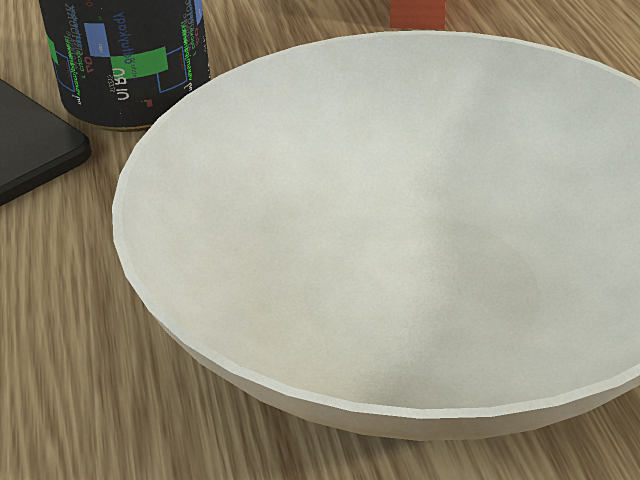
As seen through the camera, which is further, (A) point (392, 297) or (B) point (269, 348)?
(A) point (392, 297)

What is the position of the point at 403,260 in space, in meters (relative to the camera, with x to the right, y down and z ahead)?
(0.029, 0.007, 0.371)

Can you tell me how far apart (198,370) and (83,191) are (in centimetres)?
11.3

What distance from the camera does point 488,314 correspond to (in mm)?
348

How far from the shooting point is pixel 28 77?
486mm

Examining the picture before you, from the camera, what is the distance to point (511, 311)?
13.74 inches

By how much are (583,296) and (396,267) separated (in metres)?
0.064

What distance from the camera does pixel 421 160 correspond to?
0.404 metres

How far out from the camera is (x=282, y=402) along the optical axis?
0.270 metres

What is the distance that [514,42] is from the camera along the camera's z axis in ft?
1.295

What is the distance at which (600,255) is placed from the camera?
35.9 centimetres

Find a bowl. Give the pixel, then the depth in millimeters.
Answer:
(398,232), 383 millimeters

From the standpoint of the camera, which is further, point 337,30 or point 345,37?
point 337,30

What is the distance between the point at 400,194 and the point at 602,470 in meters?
0.137

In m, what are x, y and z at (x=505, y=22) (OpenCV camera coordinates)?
(0.090, -0.105, 0.510)

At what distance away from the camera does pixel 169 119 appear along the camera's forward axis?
364 millimetres

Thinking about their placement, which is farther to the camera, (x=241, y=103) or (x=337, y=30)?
(x=337, y=30)

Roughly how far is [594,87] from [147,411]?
195 millimetres
